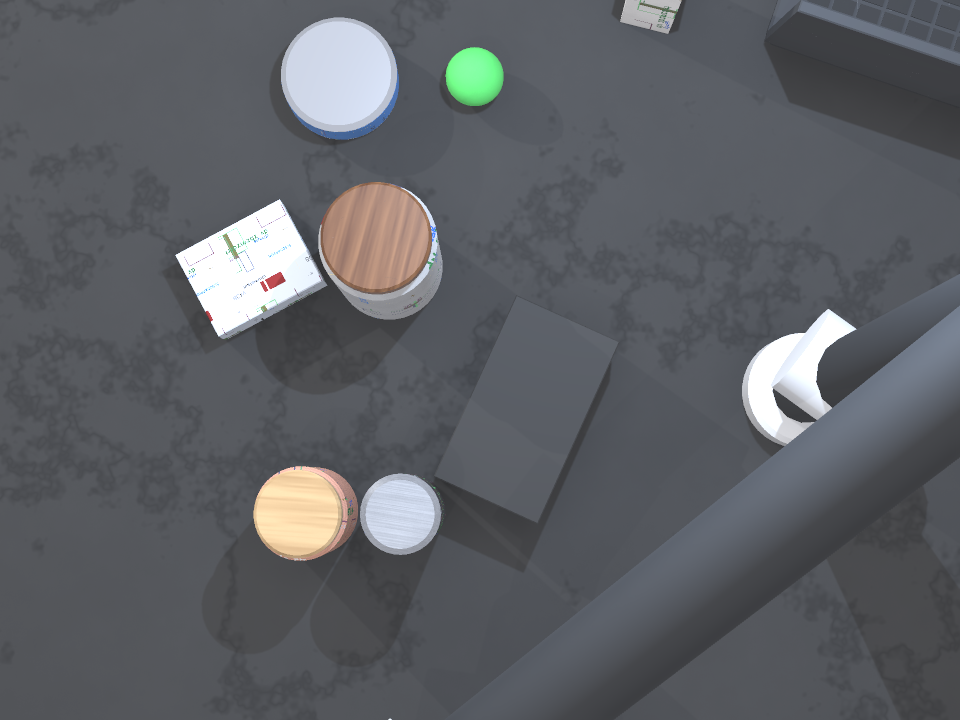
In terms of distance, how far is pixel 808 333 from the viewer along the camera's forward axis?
1046 millimetres

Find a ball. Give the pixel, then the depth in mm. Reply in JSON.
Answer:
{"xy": [474, 76], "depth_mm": 1163}

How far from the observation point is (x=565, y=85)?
1205mm

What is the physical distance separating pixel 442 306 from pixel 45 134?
324 millimetres

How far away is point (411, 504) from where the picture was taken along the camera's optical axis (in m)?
1.05

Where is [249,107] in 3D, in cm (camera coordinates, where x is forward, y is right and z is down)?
(120.5, -17.3, -18.9)

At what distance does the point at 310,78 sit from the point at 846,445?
632mm

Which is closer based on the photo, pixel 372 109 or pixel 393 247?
pixel 393 247

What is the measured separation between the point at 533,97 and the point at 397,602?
0.39m

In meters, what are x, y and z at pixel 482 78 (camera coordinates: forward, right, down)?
(1.164, 0.002, -0.204)

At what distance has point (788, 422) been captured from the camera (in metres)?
1.15

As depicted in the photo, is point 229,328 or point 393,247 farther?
point 229,328

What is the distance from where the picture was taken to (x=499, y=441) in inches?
44.11

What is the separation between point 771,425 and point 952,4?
0.35 m

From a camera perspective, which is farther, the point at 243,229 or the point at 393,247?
the point at 243,229

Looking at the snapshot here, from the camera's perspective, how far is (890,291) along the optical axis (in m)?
1.19

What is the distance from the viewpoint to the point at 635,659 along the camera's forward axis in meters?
0.70

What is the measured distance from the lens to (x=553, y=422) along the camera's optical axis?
3.678 feet
